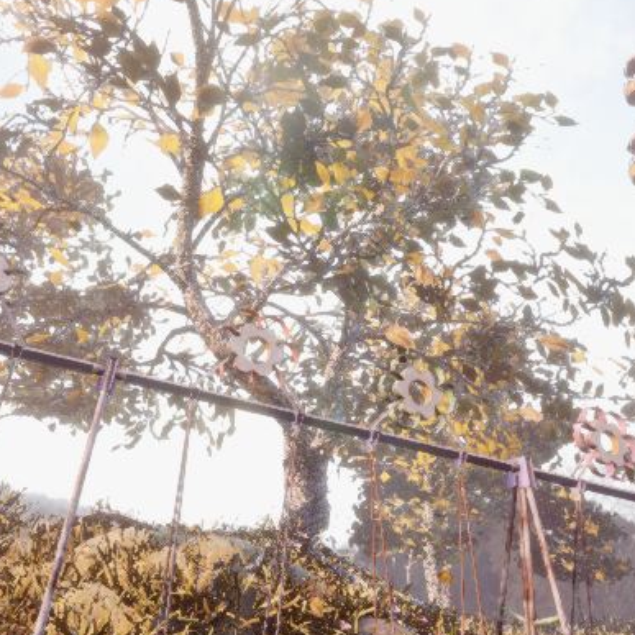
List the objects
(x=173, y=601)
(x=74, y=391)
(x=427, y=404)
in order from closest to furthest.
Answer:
1. (x=427, y=404)
2. (x=173, y=601)
3. (x=74, y=391)

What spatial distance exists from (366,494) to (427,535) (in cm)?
646

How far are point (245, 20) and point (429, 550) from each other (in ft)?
140

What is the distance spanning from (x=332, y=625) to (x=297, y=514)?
23.1ft

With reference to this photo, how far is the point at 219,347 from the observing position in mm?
18436

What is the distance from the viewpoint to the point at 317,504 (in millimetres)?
22308

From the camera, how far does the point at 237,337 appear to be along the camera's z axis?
22.5 feet

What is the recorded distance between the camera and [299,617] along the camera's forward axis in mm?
12667

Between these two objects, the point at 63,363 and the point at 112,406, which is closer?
the point at 63,363

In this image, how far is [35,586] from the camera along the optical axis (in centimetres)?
1142

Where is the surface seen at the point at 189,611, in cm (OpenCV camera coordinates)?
(-294, 665, 1159)

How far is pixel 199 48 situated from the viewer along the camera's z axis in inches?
701

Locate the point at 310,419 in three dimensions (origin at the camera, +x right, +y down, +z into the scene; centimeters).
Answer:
(-13, 133, 688)

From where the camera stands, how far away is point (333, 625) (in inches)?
567

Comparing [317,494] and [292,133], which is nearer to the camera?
[292,133]

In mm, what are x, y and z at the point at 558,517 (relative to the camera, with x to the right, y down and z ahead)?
(20732, 17637, 49370)

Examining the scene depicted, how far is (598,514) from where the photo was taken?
45276 millimetres

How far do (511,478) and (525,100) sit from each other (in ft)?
40.8

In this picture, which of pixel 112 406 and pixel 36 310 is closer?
pixel 36 310

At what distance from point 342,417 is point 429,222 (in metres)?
10.5

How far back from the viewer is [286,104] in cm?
1885

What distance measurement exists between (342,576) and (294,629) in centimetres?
705

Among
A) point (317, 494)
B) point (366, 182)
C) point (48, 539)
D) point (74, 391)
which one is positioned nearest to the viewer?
point (366, 182)
